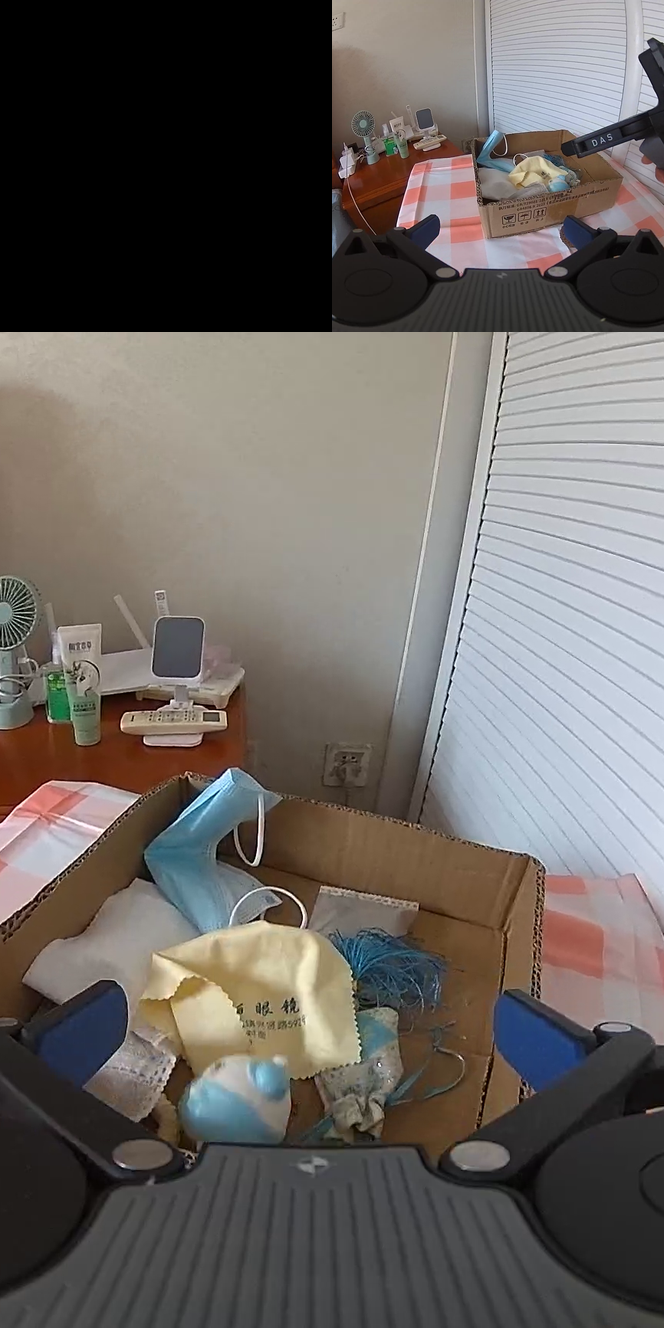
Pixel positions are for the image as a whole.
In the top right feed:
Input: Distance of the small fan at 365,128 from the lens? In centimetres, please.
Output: It's roughly 57.9 centimetres from the lens.
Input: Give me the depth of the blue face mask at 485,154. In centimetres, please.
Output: Somewhere near 43.1 centimetres.
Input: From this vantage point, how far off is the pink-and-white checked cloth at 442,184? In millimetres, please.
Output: I'd estimate 415 millimetres.
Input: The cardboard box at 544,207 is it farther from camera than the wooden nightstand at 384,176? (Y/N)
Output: N
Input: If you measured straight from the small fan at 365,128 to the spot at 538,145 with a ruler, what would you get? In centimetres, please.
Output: roughly 61.6 centimetres
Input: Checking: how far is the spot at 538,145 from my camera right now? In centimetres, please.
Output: Close to 49.0 centimetres.
